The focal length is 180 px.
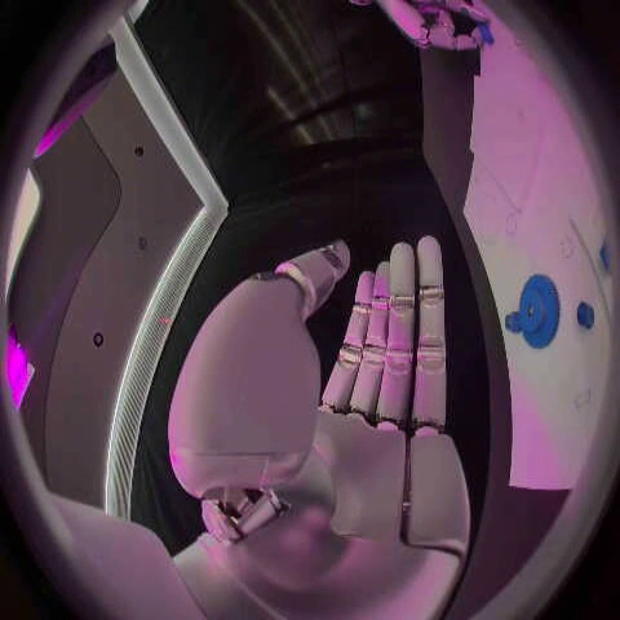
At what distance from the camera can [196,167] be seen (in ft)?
4.47

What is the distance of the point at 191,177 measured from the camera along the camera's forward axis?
1.34 meters

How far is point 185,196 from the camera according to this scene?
1.32 m

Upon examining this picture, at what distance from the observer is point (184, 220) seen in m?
1.34

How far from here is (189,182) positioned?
4.353 ft

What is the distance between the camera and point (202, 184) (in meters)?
1.41
